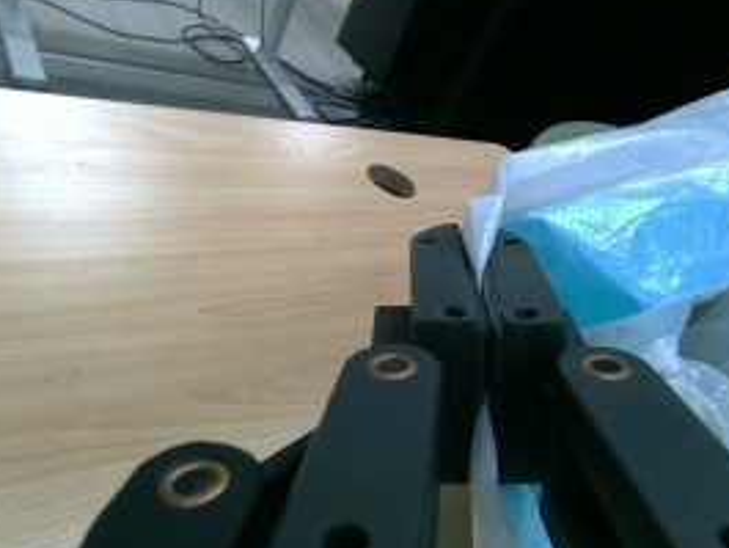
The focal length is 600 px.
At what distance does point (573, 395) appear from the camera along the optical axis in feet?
0.224

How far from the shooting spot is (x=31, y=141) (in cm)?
39.3

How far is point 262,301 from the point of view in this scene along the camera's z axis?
368 millimetres

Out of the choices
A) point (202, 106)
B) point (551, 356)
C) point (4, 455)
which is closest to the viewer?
point (551, 356)

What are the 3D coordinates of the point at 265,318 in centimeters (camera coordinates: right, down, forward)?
(-5.7, 2.6, 35.8)

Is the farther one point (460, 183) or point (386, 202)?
point (460, 183)

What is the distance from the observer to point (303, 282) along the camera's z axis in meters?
0.396

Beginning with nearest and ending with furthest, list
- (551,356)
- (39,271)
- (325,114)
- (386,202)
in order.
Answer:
(551,356) → (39,271) → (386,202) → (325,114)

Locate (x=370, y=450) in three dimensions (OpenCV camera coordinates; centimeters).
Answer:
(0.1, 1.8, 6.2)

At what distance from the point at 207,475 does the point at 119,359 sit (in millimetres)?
257

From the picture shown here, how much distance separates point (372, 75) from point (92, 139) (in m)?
1.704

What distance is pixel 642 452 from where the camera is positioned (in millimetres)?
58

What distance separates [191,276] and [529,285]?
0.294m

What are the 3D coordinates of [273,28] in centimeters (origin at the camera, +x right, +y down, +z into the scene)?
(-29.3, -80.8, 203.8)

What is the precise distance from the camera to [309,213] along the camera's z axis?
1.503 ft

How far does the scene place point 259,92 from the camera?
6.477 feet

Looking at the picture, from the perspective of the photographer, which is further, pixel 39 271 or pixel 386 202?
pixel 386 202

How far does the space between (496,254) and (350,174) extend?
0.428 m

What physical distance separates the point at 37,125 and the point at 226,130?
0.136m

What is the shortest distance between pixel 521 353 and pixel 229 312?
11.17 inches

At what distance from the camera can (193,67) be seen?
6.269 ft

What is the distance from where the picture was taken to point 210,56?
6.600 ft

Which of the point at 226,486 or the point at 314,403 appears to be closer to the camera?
the point at 226,486
